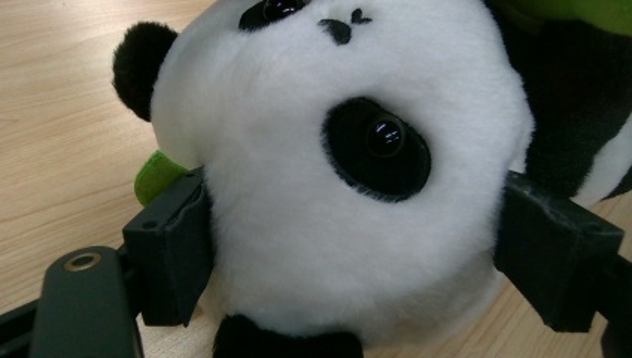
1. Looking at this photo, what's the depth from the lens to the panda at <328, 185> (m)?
around 0.072 m
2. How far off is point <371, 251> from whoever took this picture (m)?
around 0.073 m
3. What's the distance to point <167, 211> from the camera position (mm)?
around 68 mm
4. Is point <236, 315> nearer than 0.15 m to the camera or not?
yes
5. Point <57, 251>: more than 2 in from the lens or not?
yes
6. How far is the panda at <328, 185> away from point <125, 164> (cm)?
around 13.5 cm
